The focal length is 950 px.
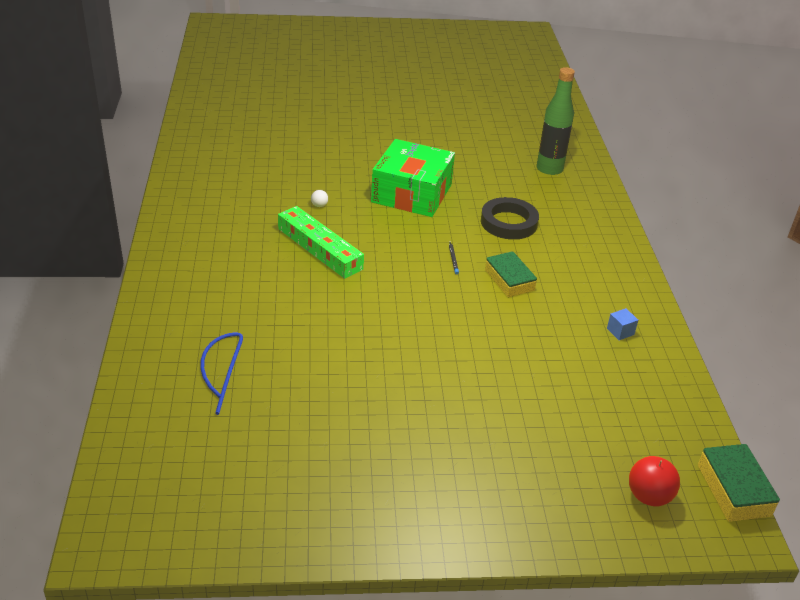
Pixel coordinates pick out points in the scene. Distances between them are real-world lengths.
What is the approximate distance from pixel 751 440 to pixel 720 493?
3.856 feet

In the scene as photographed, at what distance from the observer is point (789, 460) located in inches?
95.43

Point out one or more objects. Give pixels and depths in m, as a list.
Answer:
- bottle (557, 126): 2.007 m
- block (622, 324): 1.647 m

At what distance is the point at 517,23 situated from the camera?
270.5 cm

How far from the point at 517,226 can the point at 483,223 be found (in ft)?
0.23

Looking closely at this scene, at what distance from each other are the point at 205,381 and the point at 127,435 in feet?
0.50

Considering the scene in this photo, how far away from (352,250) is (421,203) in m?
0.23

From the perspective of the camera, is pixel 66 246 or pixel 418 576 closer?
pixel 418 576

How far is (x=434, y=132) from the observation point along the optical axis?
7.208 ft

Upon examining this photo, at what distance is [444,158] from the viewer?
76.94 inches

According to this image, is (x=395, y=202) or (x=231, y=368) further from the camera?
(x=395, y=202)

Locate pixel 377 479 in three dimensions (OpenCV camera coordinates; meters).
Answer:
(-0.033, 0.262, 1.396)

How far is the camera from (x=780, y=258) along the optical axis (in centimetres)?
310.8

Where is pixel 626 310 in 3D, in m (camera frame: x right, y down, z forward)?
(0.398, 0.018, 1.677)

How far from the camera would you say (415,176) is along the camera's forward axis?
74.59 inches

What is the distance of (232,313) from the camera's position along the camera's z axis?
1665 mm

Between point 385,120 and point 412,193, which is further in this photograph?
point 385,120

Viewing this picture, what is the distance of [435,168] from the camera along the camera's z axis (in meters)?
1.92
